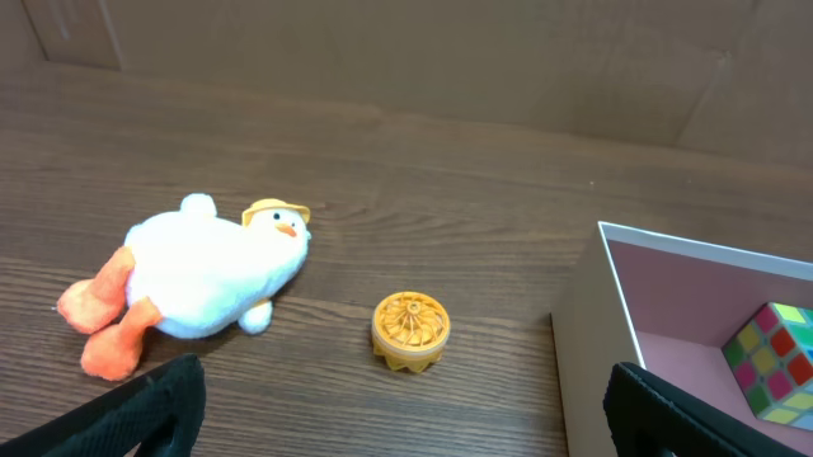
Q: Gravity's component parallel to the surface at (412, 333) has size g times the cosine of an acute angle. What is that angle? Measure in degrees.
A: 87
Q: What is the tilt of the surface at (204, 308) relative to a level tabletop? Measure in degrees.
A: 68
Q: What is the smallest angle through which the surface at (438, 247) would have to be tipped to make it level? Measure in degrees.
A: 0
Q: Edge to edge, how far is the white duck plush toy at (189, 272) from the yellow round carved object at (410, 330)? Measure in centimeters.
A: 6.5
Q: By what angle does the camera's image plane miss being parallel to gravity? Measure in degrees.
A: 38
